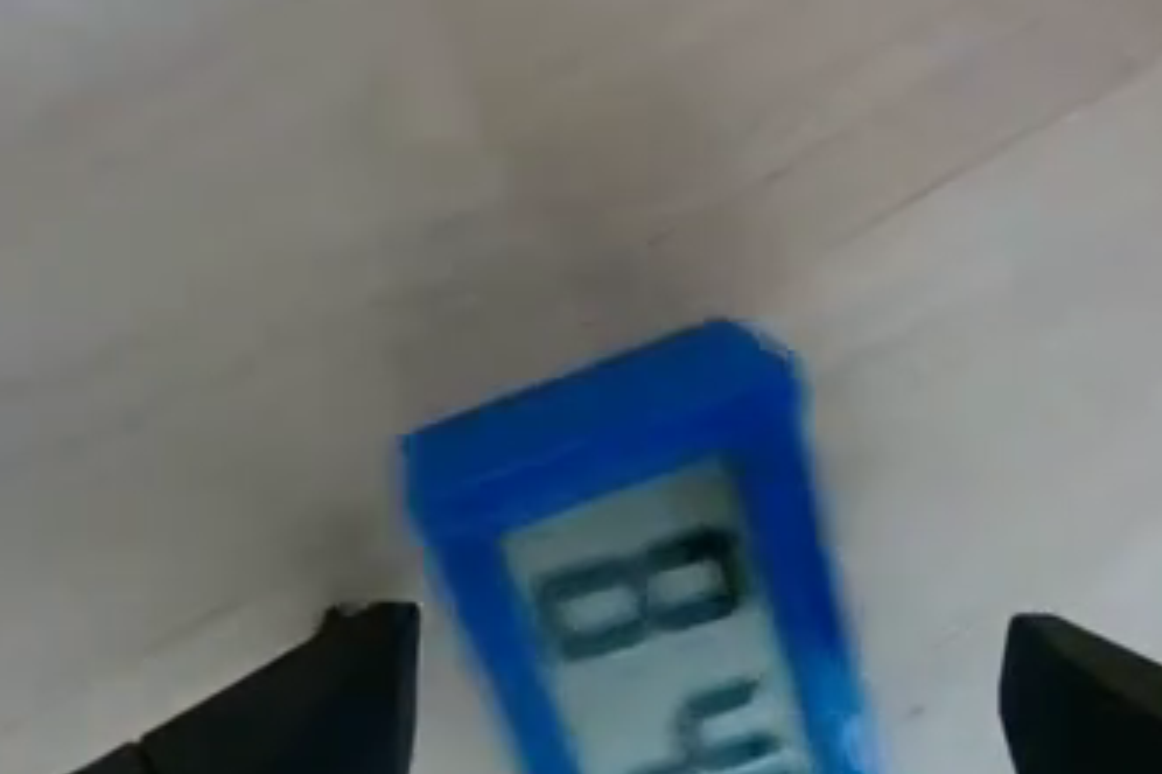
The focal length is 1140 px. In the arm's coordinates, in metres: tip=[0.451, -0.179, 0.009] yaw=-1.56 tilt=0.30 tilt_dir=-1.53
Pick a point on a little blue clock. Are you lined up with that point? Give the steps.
Little blue clock: at (663, 653)
Where the gripper would land: (703, 654)
Error right in the image ≈ -0.004 m
Error up in the image ≈ 0.001 m
Image right, in the arm's axes = (cos(yaw), sin(yaw)) = (cos(-1.56), sin(-1.56)) = (0.011, -1.000)
Image up, in the arm's axes = (-sin(yaw), cos(yaw)) = (1.000, 0.011)
Move = error right · image right + error up · image up = -0.004 · (0.011, -1.000) + 0.001 · (1.000, 0.011) = (0.001, 0.004) m
Target = tip + move = (0.451, -0.179) + (0.001, 0.004) = (0.452, -0.175) m
Distance to move = √(0.001² + 0.004²) = 0.004 m
Lined up (within 0.02 m)? 0.004 < 0.02, so yes
